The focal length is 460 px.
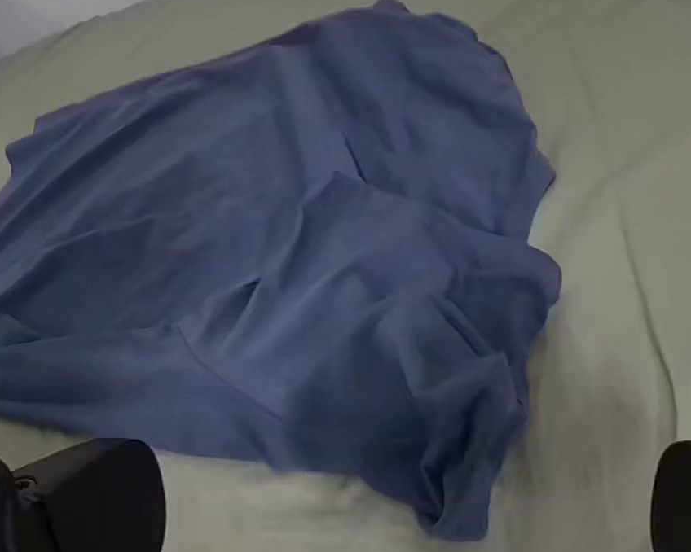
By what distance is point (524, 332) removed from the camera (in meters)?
0.229

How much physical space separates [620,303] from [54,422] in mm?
359

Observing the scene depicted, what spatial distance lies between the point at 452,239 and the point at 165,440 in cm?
20.3

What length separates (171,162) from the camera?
0.392m

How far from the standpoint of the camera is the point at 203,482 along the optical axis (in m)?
0.231

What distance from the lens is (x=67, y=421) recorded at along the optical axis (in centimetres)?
26.2

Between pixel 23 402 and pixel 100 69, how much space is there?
611 mm

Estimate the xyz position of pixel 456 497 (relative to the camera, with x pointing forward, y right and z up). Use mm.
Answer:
(189, 47, -100)

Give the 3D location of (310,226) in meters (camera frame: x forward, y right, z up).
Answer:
(0.292, -0.022, 0.031)

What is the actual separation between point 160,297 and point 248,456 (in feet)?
0.432

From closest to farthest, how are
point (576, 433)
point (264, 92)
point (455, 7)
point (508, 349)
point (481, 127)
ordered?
1. point (576, 433)
2. point (508, 349)
3. point (481, 127)
4. point (264, 92)
5. point (455, 7)

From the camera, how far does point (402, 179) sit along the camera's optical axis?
306 mm

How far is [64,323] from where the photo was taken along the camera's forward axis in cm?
31.6

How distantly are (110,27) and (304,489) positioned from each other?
107.4 centimetres

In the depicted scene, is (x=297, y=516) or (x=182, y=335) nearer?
(x=297, y=516)

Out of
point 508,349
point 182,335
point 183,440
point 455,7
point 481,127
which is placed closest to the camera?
point 508,349

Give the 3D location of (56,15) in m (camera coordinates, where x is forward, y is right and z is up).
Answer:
(1.119, -0.935, 0.765)

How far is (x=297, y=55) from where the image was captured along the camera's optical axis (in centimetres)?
41.8

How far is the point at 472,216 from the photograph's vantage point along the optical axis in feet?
0.904

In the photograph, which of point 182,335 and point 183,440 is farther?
point 182,335

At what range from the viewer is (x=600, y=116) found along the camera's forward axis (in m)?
0.315

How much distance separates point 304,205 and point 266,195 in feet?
0.147

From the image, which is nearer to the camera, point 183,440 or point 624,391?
point 624,391
